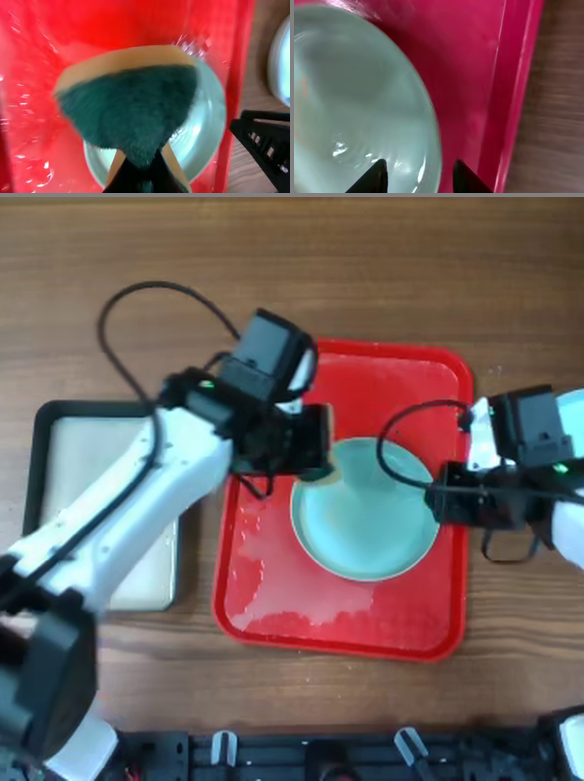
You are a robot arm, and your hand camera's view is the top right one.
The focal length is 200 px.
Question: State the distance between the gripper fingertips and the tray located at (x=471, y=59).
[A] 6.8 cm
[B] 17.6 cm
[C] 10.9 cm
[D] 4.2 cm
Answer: [A] 6.8 cm

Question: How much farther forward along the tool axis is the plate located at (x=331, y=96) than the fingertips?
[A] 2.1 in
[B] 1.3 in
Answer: [A] 2.1 in

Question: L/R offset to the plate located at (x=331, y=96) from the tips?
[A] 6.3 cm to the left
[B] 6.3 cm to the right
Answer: [A] 6.3 cm to the left

